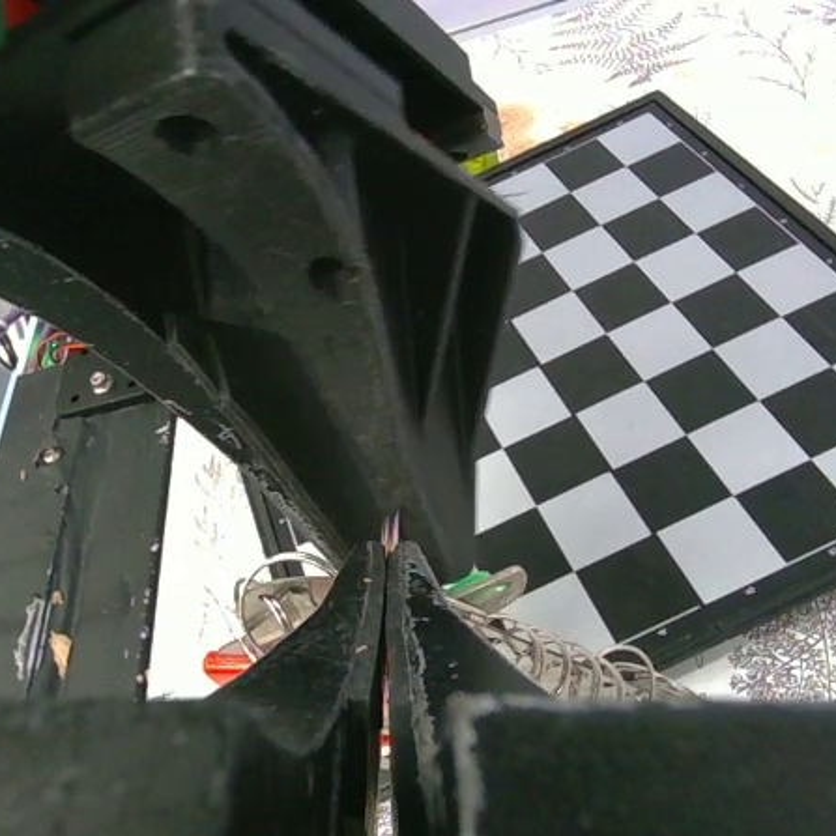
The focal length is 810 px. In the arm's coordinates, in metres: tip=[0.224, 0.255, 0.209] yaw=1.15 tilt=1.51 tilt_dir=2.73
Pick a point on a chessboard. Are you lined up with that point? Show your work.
Chessboard: at (749, 425)
Going straight down, the gripper lands at: (536, 811)
Gap right in the image ~ 0.111 m
Gap up in the image ~ 0.145 m
Image right, in the arm's axes = (cos(yaw), sin(yaw)) = (cos(1.15), sin(1.15)) = (0.408, 0.913)
Image up, in the arm's axes = (-sin(yaw), cos(yaw)) = (-0.913, 0.408)
Move = gap right * image right + gap up * image up = 0.111 * (0.408, 0.913) + 0.145 * (-0.913, 0.408) = (-0.087, 0.161) m
Target = tip + move = (0.224, 0.255) + (-0.087, 0.161) = (0.137, 0.416) m
Length of the move = sqrt((-0.087)**2 + 0.161**2) = 0.183 m
Lined up (within 0.02 m)? 0.183 >= 0.02, so no
